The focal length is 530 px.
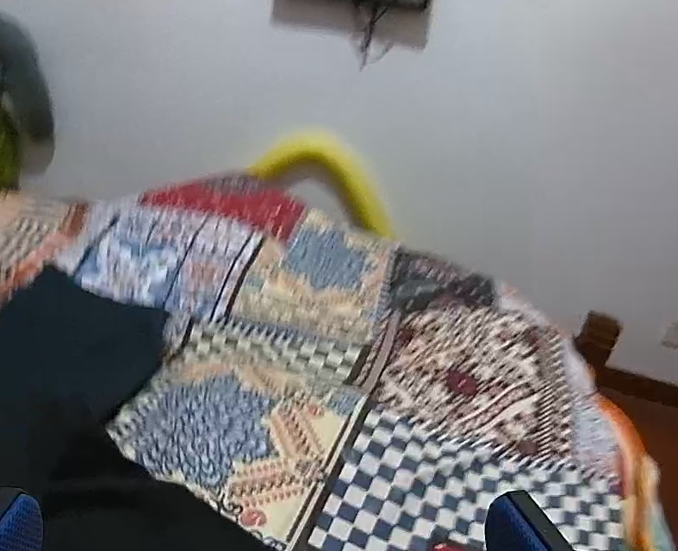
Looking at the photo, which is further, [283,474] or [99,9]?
[99,9]

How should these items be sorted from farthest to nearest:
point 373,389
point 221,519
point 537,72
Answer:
point 537,72
point 373,389
point 221,519

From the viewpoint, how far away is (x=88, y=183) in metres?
1.602

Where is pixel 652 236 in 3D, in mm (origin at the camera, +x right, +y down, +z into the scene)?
(973, -150, 1443)

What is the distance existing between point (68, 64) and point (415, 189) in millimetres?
1134

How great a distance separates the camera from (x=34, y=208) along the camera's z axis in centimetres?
97.5

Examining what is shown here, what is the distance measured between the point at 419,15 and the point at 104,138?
101.2 cm

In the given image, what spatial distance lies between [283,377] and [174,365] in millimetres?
145

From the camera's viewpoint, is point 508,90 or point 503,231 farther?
point 503,231

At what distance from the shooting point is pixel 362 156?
148.3 cm

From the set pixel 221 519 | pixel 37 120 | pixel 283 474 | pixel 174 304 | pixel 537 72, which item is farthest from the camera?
pixel 37 120

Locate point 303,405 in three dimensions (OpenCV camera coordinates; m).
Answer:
(-0.028, 0.106, 0.425)

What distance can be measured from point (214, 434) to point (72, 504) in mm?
136

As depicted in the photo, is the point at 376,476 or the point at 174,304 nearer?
the point at 376,476

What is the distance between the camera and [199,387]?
0.425 meters

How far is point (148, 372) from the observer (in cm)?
49.4

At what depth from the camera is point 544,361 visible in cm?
54.7

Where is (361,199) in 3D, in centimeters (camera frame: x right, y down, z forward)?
(6.6, -21.6, 150.9)

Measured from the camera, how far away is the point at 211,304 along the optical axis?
2.043ft

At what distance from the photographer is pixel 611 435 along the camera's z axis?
0.461 metres

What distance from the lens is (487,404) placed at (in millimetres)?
494

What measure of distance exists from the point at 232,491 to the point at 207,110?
4.366ft

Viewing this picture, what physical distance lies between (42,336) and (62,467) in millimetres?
279
